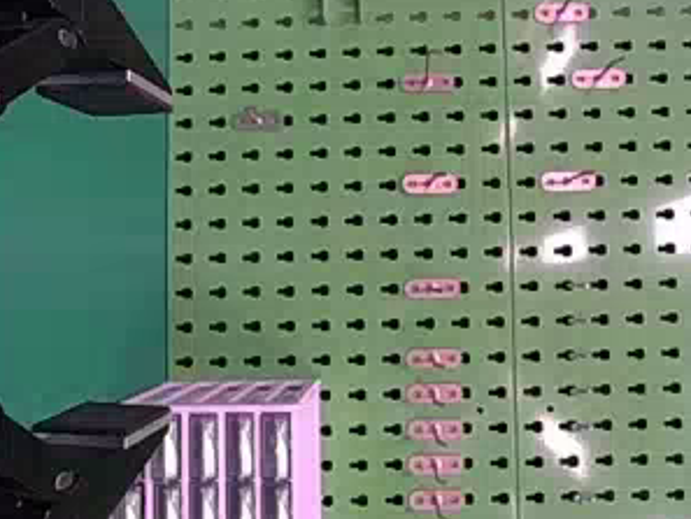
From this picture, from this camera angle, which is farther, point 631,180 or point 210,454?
point 631,180

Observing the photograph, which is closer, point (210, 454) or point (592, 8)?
point (210, 454)

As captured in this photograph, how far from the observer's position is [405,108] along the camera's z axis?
0.73 meters

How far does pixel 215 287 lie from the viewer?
2.452 feet

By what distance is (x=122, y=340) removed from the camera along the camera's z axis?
25.05 inches

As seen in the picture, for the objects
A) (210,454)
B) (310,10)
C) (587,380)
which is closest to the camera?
(210,454)

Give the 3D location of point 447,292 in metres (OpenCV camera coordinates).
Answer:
(0.148, 0.047, 0.711)

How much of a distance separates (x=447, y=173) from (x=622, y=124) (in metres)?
0.27

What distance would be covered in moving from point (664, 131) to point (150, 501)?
827 millimetres

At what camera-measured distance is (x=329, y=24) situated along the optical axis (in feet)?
2.45

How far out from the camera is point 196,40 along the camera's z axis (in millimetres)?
766

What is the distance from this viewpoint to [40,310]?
1.649 feet

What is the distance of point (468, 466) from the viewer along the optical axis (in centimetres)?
72.1

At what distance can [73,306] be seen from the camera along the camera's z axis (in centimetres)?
54.8

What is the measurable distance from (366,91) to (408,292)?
299mm

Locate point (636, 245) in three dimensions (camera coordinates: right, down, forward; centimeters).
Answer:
(42.5, -2.1, 69.4)

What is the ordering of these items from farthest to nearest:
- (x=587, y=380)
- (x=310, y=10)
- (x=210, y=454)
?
(x=310, y=10)
(x=587, y=380)
(x=210, y=454)

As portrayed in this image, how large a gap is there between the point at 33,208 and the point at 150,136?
0.25 metres

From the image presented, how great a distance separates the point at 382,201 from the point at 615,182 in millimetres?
338

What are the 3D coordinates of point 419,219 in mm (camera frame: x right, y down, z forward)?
(113, -59, 743)

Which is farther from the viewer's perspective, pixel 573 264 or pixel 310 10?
pixel 310 10

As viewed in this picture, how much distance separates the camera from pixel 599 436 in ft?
2.23

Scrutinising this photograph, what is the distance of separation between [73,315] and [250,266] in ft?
0.81
